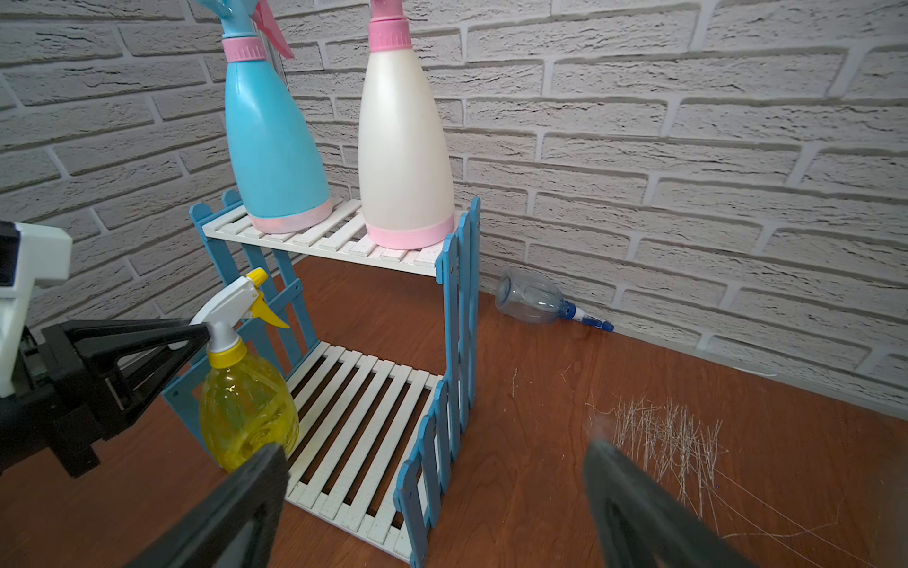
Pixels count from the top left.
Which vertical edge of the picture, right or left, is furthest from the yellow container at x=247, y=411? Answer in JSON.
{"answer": "right"}
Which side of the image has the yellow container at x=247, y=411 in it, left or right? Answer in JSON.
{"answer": "left"}
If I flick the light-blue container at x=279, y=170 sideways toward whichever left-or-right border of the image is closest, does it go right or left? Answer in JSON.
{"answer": "left"}
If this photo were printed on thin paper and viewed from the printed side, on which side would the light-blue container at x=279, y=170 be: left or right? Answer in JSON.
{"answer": "left"}
